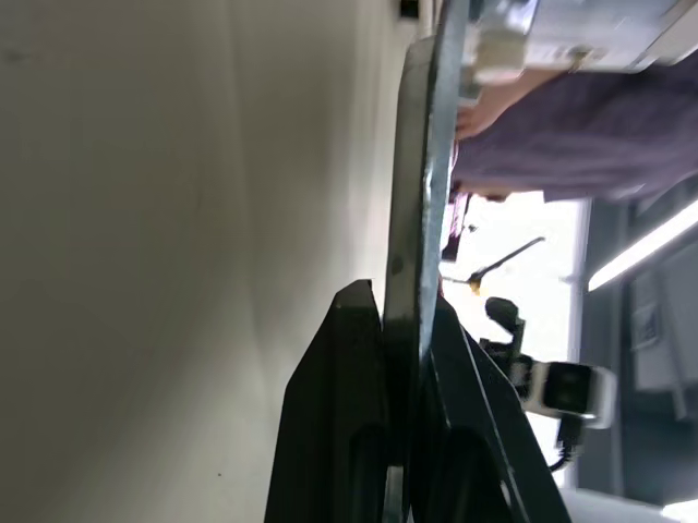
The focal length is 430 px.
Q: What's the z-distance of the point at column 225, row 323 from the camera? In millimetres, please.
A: 104mm.
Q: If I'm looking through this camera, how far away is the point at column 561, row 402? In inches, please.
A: That's 13.6in.
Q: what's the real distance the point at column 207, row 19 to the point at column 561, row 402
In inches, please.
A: That's roughly 14.4in.
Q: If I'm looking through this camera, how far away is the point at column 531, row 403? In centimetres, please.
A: Estimated at 34.6cm.
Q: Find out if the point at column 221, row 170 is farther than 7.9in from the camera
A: no
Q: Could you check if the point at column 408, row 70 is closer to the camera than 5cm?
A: no
